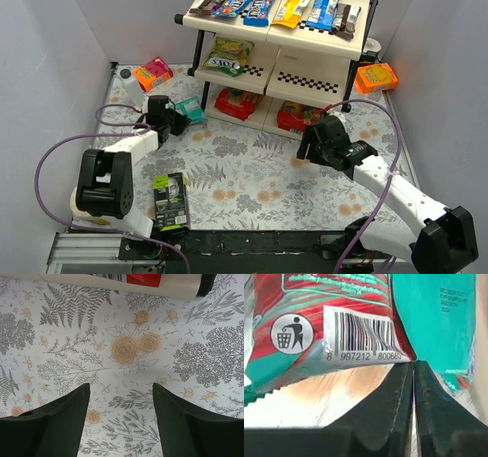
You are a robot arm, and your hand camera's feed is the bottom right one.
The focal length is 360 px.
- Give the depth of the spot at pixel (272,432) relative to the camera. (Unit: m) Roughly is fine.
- Its depth is about 0.04 metres.
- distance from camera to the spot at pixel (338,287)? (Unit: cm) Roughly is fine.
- I'd estimate 12 centimetres.
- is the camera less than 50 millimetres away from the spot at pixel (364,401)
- No
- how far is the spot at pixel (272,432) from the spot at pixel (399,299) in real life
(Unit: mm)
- The distance is about 118 millimetres.
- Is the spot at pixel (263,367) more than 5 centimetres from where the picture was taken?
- Yes
